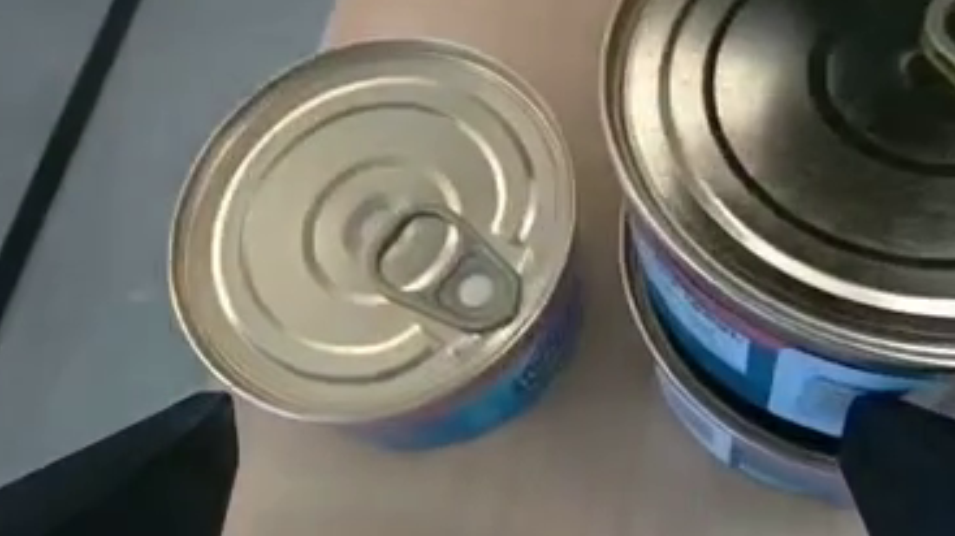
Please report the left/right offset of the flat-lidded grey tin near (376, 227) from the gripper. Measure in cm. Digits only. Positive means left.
+2.8

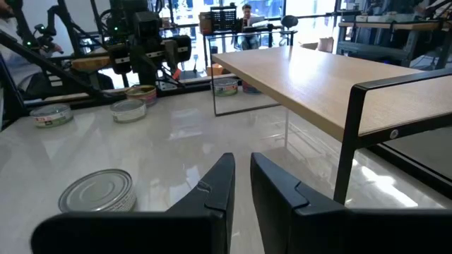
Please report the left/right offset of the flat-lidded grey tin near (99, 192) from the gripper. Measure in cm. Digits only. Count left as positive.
+16.8

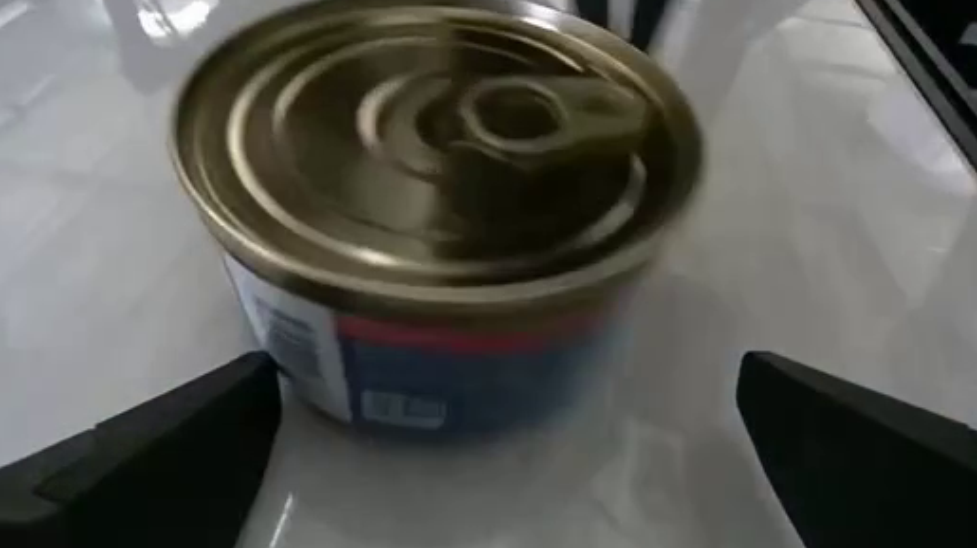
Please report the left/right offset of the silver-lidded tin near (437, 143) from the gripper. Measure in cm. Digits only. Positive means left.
+1.3

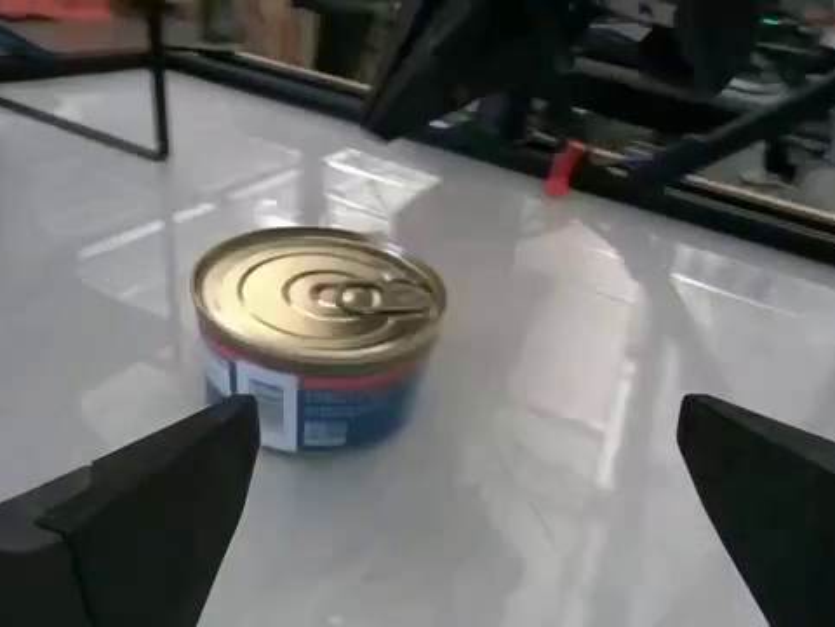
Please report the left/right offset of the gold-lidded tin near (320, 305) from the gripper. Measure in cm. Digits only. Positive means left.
+4.1

